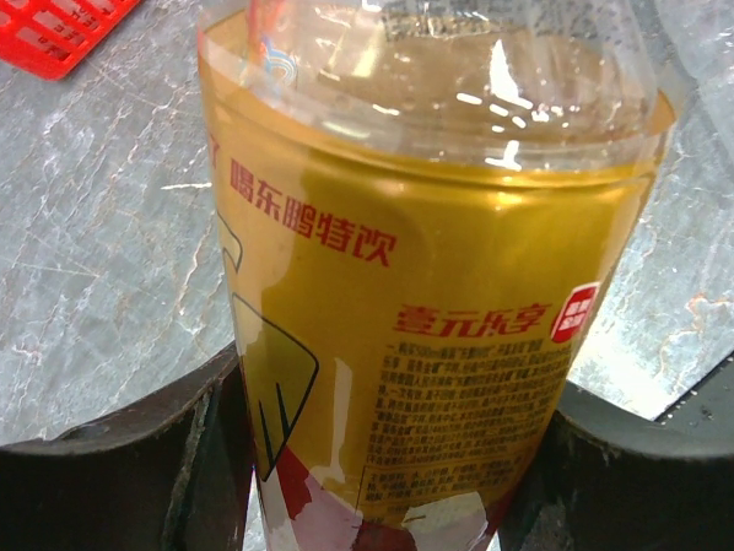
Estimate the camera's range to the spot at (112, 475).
About 6.2 cm.
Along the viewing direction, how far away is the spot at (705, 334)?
The depth is 30.3 cm.
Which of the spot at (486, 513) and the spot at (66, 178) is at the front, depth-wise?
The spot at (486, 513), by the look of it.
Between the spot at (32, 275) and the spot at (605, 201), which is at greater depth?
That's the spot at (32, 275).
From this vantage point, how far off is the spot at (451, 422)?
Close to 7.3 cm.
